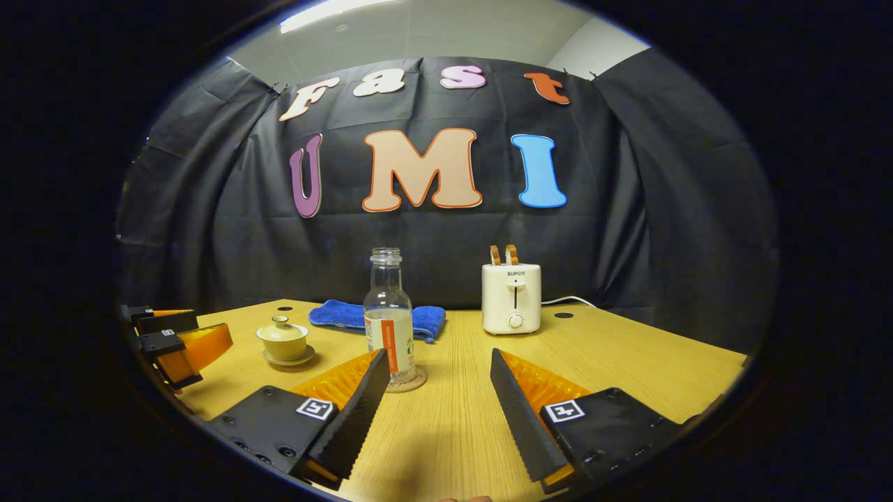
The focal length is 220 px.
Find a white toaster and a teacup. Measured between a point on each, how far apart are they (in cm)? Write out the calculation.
White toaster: pixel (511, 298), depth ≈ 44.9 cm
Teacup: pixel (282, 341), depth ≈ 23.0 cm
Difference in the image plane ≈ 37.6 cm
Depth difference = 44.9 - 23.0 = 21.9 cm
Distance = sqrt(difference in the image plane^2 + depth difference^2) = sqrt(37.6^2 + 21.9^2) = 43.5 cm
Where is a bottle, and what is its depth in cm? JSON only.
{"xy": [388, 327], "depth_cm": 23.8}
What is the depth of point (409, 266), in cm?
66.0
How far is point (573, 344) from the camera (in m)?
0.359
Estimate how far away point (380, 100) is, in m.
0.630
